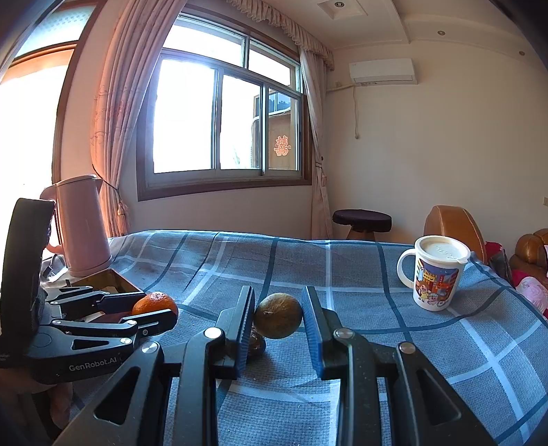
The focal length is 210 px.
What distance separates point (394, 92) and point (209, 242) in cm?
252.3

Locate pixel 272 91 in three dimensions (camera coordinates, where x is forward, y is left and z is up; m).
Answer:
(1.871, 0.019, 1.335)

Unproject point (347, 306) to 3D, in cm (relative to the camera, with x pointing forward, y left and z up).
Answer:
(28.5, -11.0, -12.2)

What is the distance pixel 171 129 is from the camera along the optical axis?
1.221 m

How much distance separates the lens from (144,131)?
1.005 metres

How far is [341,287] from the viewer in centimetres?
33.3

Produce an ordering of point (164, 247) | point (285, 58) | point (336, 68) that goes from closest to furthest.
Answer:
point (164, 247) < point (285, 58) < point (336, 68)

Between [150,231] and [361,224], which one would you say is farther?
[361,224]

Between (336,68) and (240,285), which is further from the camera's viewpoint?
(336,68)

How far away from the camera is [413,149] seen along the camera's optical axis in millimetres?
1816

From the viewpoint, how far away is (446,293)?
0.225 metres

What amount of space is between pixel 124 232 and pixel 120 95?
746 millimetres

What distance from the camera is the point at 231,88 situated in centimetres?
151.2

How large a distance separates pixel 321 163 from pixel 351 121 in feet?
2.183

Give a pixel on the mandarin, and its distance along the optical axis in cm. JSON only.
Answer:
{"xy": [155, 303], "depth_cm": 16.0}

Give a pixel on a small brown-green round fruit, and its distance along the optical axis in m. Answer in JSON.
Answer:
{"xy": [278, 316], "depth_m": 0.105}

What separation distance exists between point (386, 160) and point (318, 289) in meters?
2.222

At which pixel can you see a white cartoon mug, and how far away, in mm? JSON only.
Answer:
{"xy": [436, 274], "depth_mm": 228}

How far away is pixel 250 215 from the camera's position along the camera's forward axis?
1780 millimetres

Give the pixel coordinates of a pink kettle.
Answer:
(81,225)

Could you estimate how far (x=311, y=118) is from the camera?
211.5 cm
